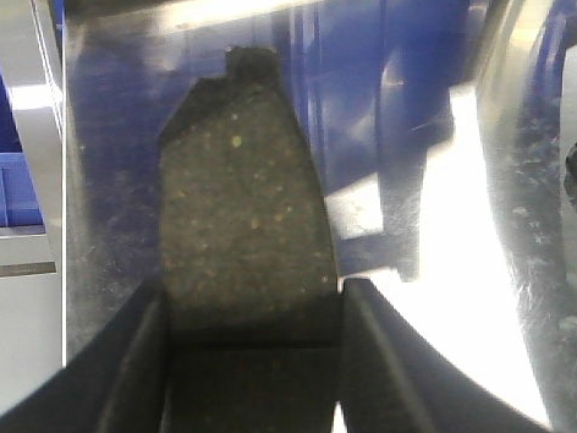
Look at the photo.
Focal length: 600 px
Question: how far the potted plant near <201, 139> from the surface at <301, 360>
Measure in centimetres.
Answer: I can't see the potted plant here.

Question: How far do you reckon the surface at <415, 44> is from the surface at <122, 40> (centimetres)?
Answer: 28.5 cm

